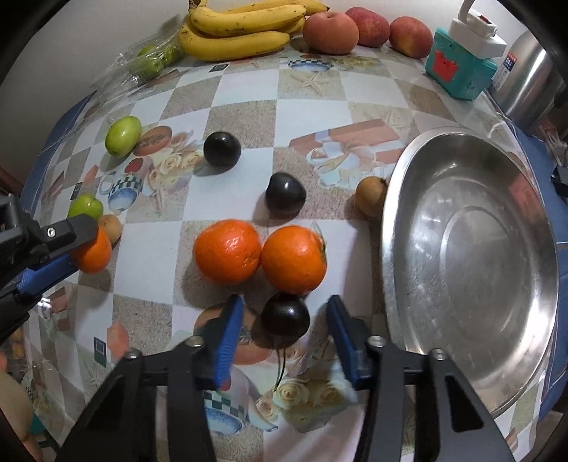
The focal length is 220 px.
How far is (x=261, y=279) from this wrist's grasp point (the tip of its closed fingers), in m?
0.02

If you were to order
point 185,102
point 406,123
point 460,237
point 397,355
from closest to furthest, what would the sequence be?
point 397,355
point 460,237
point 406,123
point 185,102

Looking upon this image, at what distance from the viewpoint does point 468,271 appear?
0.12 m

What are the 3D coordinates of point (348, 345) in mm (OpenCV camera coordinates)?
(26, 40, 77)

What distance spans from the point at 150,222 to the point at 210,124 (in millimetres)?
105

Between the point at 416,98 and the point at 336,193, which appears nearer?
the point at 336,193

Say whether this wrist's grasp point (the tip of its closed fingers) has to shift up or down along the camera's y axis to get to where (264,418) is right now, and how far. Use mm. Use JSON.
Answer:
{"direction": "down", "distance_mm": 77}

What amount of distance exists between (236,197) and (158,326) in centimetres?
11.1

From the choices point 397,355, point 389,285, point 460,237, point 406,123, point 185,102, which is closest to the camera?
point 397,355

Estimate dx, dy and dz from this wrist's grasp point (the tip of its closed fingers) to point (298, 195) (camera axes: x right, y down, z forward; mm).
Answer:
(8, -66, 1)

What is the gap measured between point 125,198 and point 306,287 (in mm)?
183

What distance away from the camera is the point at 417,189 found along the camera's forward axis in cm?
13.0

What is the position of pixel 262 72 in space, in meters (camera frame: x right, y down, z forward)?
(-0.023, -0.195, 0.190)

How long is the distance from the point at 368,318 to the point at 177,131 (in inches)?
9.06

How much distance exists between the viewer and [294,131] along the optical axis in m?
0.16

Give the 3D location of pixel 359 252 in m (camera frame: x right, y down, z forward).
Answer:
(0.049, 0.005, 0.134)

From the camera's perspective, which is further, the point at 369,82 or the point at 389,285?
the point at 369,82

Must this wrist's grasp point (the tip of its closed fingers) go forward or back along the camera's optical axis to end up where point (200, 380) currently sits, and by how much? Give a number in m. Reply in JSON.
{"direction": "back", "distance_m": 0.069}

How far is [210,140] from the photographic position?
0.14 metres

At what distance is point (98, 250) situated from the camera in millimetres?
99

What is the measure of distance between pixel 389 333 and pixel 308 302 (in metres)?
0.05

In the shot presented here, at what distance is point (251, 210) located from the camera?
5.81 inches

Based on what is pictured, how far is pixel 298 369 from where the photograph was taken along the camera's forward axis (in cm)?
11.7

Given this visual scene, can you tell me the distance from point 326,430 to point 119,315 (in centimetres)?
17.7

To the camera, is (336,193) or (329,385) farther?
(336,193)

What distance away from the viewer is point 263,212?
0.482 feet

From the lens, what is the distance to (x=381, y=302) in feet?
0.41
